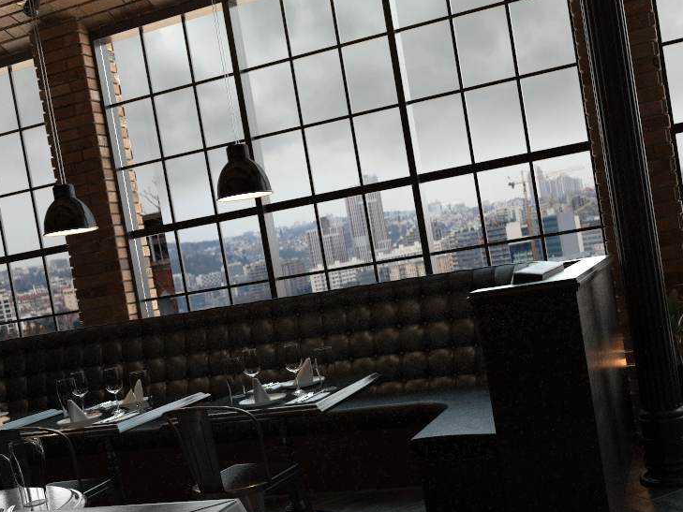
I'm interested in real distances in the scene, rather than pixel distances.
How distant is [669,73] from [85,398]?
184 inches

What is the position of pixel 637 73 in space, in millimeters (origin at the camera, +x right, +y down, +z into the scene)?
(1829, -1128, 5105)

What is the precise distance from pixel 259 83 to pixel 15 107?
89.7 inches

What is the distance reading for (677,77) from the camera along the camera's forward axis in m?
5.20

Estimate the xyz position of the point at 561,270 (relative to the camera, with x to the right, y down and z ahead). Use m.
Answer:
(1.11, 0.07, 4.14)

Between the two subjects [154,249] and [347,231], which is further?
[154,249]

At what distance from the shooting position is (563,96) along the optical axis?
216 inches

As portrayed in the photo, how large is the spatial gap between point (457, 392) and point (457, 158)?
5.78 ft

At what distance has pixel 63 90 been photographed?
6739 millimetres

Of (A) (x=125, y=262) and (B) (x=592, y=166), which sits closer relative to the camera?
(B) (x=592, y=166)

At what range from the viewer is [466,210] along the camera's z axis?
5762 millimetres

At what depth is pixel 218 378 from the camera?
5832mm

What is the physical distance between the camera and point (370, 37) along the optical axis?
5952 mm

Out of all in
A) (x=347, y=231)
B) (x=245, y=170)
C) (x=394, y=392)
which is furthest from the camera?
(x=347, y=231)

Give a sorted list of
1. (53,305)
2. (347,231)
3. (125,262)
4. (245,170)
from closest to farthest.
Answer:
1. (245,170)
2. (347,231)
3. (125,262)
4. (53,305)

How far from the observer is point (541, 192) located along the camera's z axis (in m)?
5.56

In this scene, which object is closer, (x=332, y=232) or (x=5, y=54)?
(x=332, y=232)

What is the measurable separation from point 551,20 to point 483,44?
1.53ft

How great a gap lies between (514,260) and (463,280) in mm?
653

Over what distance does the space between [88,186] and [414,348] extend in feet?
10.0

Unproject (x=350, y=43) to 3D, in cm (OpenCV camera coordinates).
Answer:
(7, -151, 601)

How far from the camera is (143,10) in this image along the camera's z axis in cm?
656

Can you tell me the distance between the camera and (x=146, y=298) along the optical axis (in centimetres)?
680
